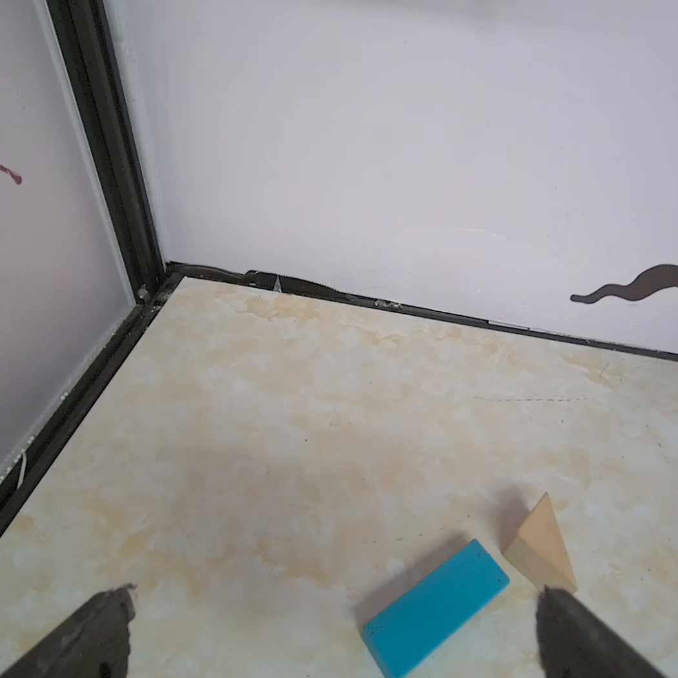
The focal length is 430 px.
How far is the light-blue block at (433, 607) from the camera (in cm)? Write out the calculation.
Actual size ≈ 9.1 cm
Edge pixels: (375, 659), (491, 557)
Size in pixels = √((491 − 375)² + (659 − 557)²) = 154 px
Depth = focal length × actual size ÷ size in pixels = 430 × 9.1 ÷ 154 = 25.4 cm
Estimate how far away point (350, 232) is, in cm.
43.6
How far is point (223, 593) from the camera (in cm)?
25.5
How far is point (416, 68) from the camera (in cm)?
34.2
